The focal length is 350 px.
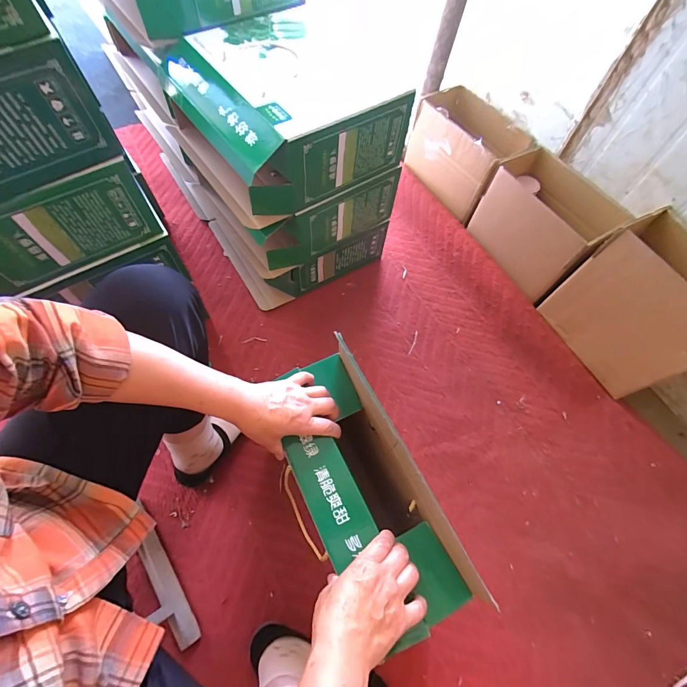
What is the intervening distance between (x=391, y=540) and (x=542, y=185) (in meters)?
0.910

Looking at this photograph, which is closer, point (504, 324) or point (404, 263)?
point (504, 324)

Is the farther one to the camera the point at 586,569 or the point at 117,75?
the point at 117,75

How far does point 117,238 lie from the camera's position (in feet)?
1.864

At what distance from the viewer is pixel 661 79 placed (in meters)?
0.643

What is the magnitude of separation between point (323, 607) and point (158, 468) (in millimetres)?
517

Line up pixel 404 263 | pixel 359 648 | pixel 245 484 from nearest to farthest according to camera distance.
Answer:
pixel 359 648, pixel 245 484, pixel 404 263

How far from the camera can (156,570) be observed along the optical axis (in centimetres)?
60.3

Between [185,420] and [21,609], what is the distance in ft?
1.092

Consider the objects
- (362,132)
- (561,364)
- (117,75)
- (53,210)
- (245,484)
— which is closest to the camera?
(53,210)

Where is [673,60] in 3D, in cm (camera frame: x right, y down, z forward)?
(55.1, -47.3, 62.0)

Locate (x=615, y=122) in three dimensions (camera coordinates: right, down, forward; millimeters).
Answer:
(536, -437, 726)

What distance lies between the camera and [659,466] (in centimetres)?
70.7

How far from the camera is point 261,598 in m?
0.610

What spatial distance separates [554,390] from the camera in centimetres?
83.2

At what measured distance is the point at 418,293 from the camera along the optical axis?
94.3 cm

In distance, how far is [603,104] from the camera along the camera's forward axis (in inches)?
28.86

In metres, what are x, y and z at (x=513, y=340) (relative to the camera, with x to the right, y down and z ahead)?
(0.416, -0.007, 0.875)

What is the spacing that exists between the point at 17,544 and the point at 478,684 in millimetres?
706

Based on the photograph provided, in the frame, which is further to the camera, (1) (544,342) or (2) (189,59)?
(1) (544,342)

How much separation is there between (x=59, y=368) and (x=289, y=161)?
0.439 meters

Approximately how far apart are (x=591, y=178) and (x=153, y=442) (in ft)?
3.337

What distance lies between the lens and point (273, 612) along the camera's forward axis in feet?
1.965
